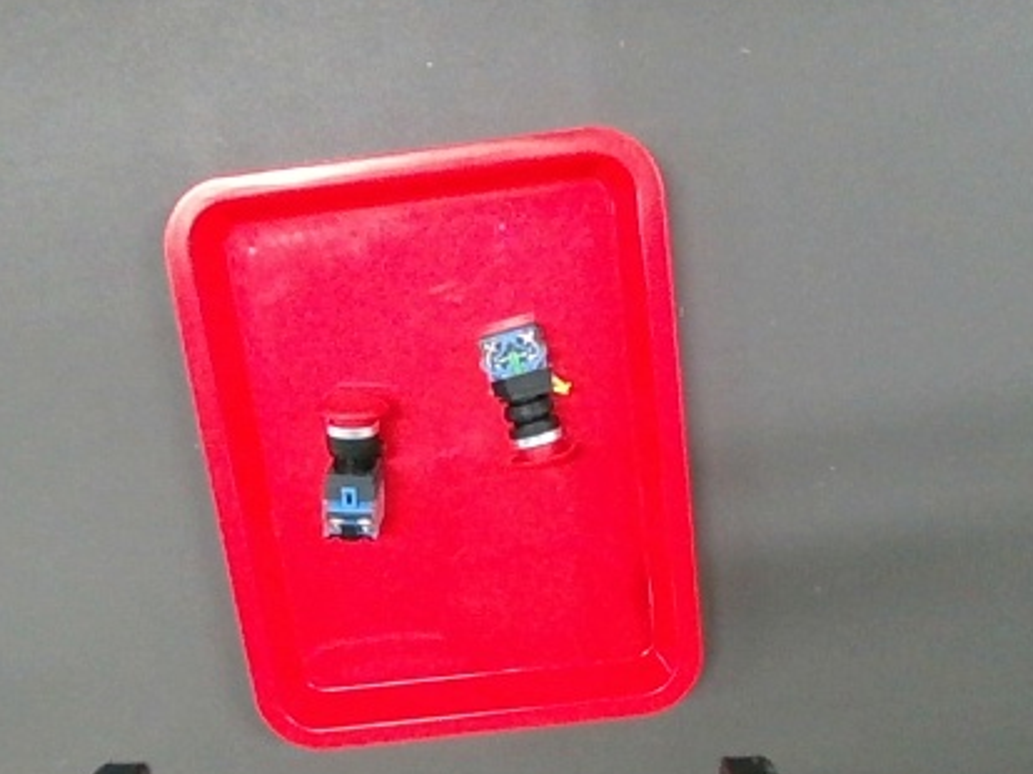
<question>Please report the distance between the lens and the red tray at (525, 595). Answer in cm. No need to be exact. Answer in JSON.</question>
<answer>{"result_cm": 58}</answer>
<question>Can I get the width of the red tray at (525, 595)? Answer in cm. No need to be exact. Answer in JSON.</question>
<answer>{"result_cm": 27}</answer>
